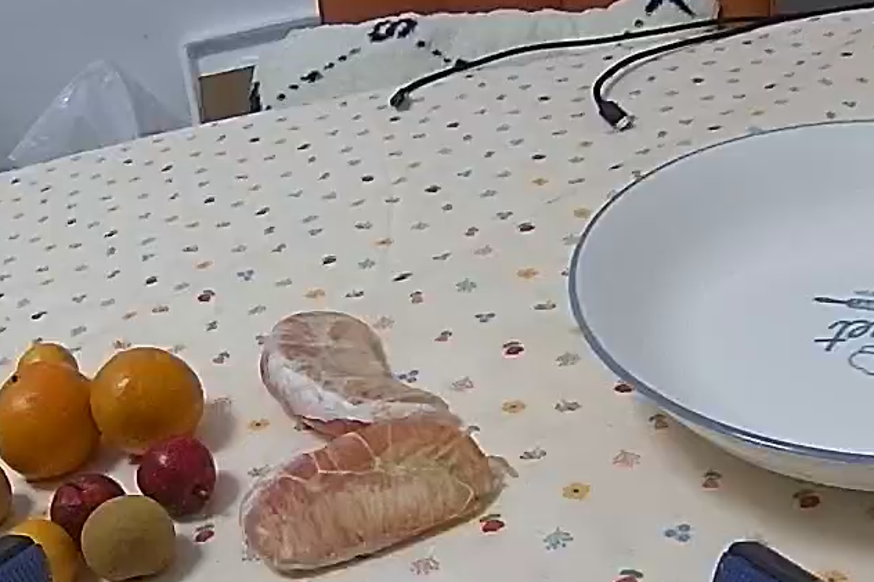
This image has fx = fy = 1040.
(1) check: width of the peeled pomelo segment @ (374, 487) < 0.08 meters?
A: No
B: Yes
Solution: B
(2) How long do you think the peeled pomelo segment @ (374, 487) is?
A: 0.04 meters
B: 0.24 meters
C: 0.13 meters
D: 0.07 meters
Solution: D
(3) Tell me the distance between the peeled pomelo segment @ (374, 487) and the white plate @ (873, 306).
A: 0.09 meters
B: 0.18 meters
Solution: B
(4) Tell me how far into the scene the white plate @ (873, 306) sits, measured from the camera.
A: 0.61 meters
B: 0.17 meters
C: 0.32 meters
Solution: C
